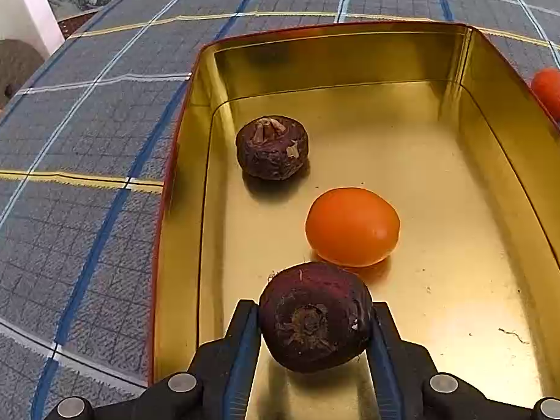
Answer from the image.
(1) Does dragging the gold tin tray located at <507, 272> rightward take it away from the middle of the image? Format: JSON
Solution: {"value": "yes"}
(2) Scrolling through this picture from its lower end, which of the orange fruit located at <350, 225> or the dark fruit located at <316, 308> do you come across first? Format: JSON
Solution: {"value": "the dark fruit"}
